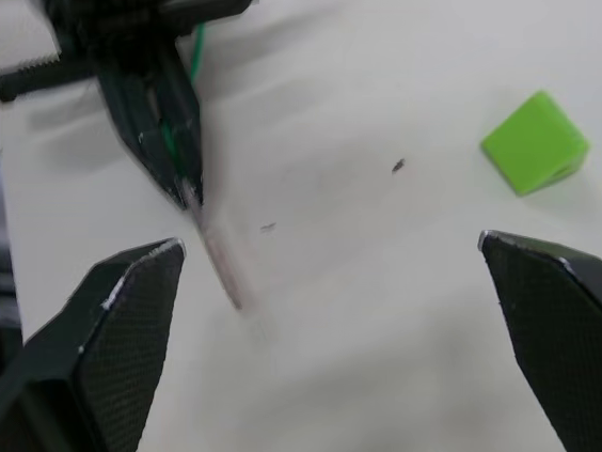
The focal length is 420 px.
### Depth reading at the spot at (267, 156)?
The spot at (267, 156) sits about 183 millimeters away.

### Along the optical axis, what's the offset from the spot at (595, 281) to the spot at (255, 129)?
About 121 millimeters.

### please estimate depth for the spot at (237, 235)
Approximately 168 millimeters.

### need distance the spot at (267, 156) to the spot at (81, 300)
Straight line: 126 millimeters.

